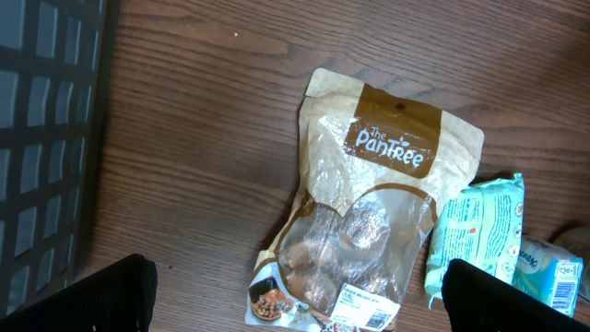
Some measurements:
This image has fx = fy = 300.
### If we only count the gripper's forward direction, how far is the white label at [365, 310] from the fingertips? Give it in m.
0.100 m from the fingertips.

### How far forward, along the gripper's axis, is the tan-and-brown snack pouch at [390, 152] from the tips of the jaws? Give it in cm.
Looks like 14.3 cm.

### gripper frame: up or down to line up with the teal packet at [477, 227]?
In the end effector's frame, the vertical direction toward the teal packet at [477, 227] is down.

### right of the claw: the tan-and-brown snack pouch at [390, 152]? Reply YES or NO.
YES

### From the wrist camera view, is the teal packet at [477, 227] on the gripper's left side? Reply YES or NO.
NO

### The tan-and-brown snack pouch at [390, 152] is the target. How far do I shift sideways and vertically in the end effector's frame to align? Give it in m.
It's 0.074 m to the right and 0.020 m down.

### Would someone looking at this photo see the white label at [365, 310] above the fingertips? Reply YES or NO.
NO.

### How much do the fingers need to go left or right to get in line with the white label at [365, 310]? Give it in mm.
Best guess: 59 mm to the right.

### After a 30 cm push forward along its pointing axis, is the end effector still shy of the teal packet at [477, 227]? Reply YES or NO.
NO

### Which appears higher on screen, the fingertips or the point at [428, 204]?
In the image, the point at [428, 204] appears higher than the fingertips.

